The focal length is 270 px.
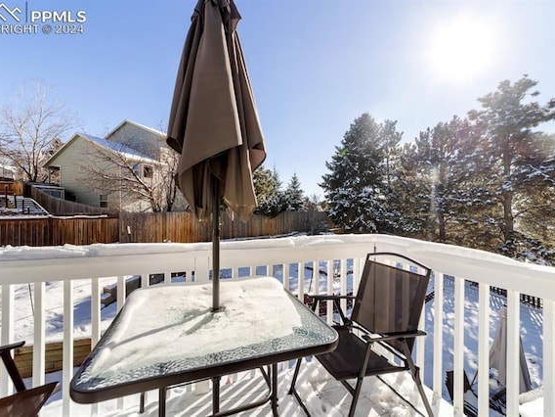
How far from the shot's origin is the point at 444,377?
5.12 m

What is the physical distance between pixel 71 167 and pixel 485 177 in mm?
19216

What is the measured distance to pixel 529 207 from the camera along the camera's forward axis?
1060 cm

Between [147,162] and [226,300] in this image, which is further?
[147,162]

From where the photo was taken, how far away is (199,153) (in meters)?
1.16

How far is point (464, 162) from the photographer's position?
1251 centimetres

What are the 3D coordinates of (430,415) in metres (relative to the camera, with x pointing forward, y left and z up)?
(1.61, -0.92, -1.24)

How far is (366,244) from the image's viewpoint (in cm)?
253

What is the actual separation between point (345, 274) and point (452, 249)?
4.29 ft

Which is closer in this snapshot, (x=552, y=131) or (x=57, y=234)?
(x=57, y=234)

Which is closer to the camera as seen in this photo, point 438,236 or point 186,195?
point 186,195

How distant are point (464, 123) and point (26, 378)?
1625 centimetres

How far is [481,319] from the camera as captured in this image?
1766 mm

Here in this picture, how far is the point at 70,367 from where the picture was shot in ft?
5.77

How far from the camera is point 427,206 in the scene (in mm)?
13321

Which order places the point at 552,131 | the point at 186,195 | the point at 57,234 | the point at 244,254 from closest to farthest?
the point at 186,195
the point at 244,254
the point at 57,234
the point at 552,131

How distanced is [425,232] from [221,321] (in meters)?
14.2

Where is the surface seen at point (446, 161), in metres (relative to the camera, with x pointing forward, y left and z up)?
(13.28, -8.34, 2.35)

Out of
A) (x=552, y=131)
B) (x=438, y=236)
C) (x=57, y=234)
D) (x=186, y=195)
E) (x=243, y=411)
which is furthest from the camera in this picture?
(x=438, y=236)

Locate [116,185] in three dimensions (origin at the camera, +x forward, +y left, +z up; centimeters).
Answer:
(1232, 744, 106)

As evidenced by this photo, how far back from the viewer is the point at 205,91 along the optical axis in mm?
1206

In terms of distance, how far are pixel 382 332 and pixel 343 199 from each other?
1367cm

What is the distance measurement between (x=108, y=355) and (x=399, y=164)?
1638 centimetres
